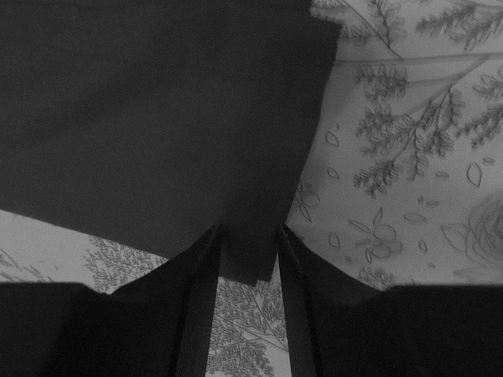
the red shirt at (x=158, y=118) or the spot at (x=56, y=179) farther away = the spot at (x=56, y=179)
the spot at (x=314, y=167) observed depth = 13.5 centimeters
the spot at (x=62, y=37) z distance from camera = 13.0 centimeters
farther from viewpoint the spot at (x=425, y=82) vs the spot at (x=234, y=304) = the spot at (x=234, y=304)
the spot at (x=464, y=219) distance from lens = 12.8 centimeters
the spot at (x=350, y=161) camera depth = 13.0 centimeters
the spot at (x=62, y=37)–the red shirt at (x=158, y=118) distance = 5.2 centimeters
